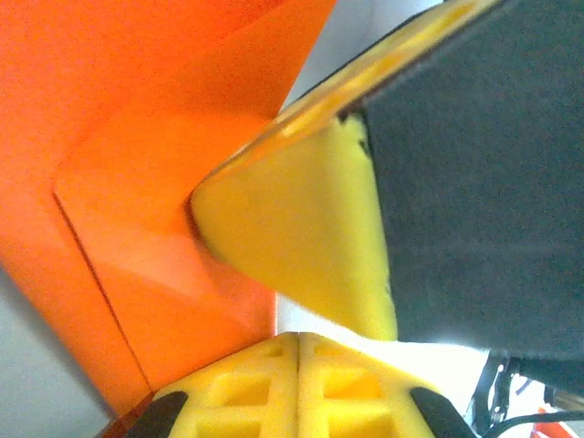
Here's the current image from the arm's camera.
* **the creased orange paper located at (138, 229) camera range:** 2.3 in.
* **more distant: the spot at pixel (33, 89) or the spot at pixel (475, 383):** The spot at pixel (475, 383).
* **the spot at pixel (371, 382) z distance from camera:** 2.8 in.
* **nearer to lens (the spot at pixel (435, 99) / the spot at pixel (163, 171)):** The spot at pixel (435, 99).
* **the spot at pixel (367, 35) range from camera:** 4.2 in.
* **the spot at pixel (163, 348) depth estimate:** 2.6 in.
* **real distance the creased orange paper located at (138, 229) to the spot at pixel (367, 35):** 3.5 in.
